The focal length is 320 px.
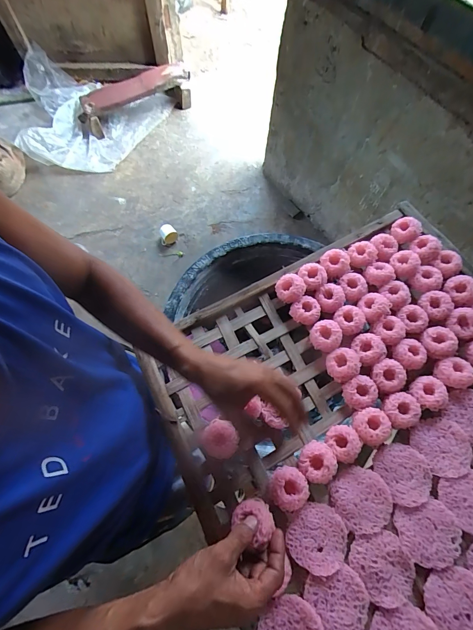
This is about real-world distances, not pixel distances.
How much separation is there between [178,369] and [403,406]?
0.333m

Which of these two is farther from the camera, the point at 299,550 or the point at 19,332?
the point at 299,550

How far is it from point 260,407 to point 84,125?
7.165 ft

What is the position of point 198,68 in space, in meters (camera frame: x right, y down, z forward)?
(-0.279, -1.818, 2.340)

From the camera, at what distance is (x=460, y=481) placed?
433 millimetres

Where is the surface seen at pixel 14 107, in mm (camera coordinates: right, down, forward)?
(-1454, -1364, 2086)

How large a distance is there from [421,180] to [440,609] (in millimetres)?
1065

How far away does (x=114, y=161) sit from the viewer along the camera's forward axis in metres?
1.869

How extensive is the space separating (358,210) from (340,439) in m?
1.101

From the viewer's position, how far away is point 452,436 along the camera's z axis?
0.459 m

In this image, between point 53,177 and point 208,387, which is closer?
point 208,387

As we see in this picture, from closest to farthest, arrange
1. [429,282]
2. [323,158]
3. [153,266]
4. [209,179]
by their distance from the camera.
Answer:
[429,282] < [323,158] < [153,266] < [209,179]

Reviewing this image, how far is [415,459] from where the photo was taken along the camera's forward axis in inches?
17.72

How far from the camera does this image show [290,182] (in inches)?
61.49

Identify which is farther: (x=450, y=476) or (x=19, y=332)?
(x=450, y=476)

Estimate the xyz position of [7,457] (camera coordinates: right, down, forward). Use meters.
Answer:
(-0.158, 0.099, 0.219)

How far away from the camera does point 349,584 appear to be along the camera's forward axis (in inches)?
15.52

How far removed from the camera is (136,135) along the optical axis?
193.6 centimetres

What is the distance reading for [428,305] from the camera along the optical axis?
534 millimetres

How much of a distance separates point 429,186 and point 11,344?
1.171m

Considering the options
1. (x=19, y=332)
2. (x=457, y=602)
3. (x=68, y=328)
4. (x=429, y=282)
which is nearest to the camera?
(x=19, y=332)

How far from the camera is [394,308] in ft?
1.767

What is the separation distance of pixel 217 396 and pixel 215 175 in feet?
5.373
